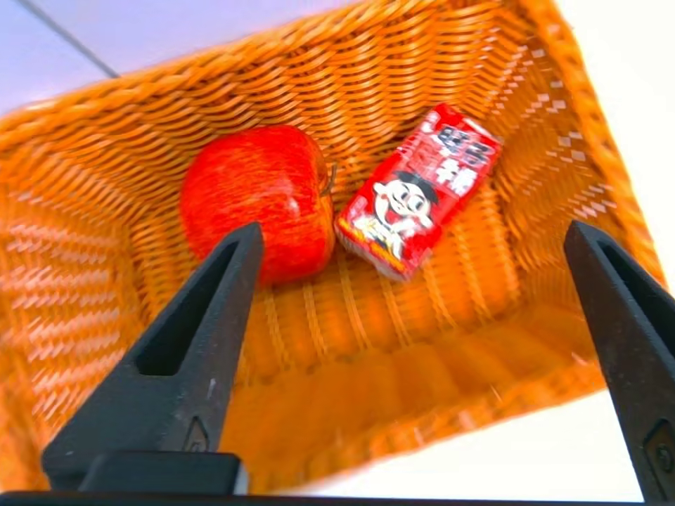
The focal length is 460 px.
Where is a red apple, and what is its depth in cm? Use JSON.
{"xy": [258, 176], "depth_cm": 22.2}
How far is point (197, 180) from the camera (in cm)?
22.8
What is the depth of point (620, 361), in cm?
8.9
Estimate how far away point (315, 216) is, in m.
0.231
